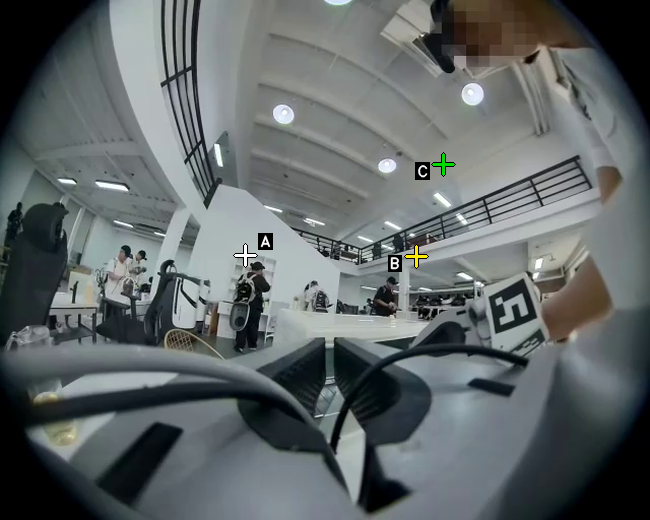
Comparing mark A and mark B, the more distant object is mark B.
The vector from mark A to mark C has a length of 6.48 meters.
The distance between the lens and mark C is 3.74 meters.
